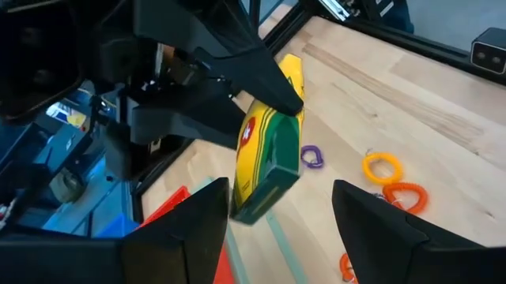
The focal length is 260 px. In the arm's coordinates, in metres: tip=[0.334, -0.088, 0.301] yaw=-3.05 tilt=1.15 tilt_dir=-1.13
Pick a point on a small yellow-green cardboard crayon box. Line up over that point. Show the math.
Small yellow-green cardboard crayon box: at (267, 149)
Going straight down, the gripper lands at: (279, 189)
Error right in the picture ≈ 0.004 m
Error up in the picture ≈ 0.012 m
Picture right, in the arm's axes = (cos(yaw), sin(yaw)) = (cos(-3.05), sin(-3.05)) = (-0.996, -0.091)
Picture up, in the arm's axes = (-sin(yaw), cos(yaw)) = (0.091, -0.996)
Move = error right × picture right + error up × picture up = 0.004 × (-0.996, -0.091) + 0.012 × (0.091, -0.996) = (-0.003, -0.012) m
Goal = tip + move = (0.334, -0.088) + (-0.003, -0.012) = (0.331, -0.100) m
Distance to move = √((-0.003)² + (-0.012)²) = 0.012 m
Lined up before moving (within 0.02 m)? 0.012 < 0.02, so yes
